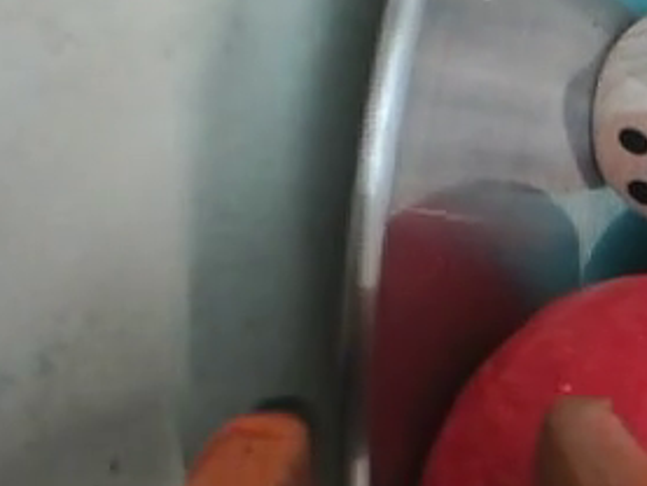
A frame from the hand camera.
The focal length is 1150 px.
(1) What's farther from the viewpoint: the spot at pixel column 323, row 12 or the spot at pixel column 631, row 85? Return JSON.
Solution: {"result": "spot at pixel column 631, row 85"}
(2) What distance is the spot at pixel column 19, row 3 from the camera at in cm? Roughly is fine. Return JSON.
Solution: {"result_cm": 10}
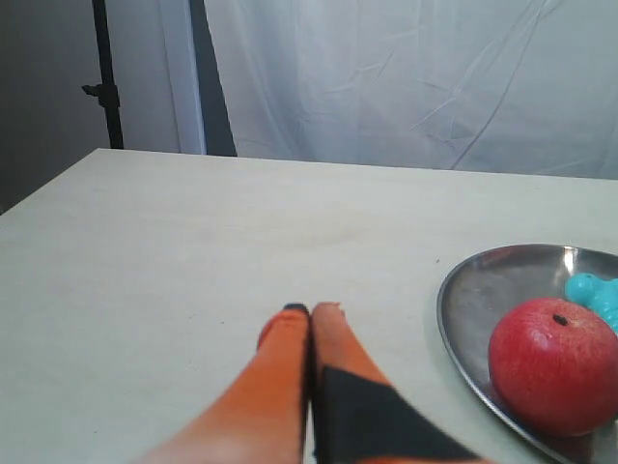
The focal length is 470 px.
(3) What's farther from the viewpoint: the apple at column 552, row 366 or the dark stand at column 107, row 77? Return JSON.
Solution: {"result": "dark stand"}
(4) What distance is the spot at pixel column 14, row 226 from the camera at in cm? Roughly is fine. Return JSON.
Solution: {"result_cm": 54}
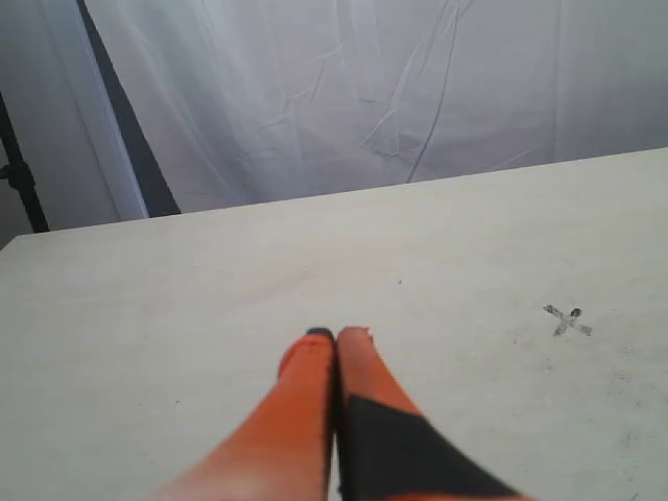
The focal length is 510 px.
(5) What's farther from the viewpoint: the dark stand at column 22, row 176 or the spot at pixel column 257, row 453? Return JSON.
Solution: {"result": "dark stand at column 22, row 176"}
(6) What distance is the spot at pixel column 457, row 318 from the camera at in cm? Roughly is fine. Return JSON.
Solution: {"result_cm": 43}
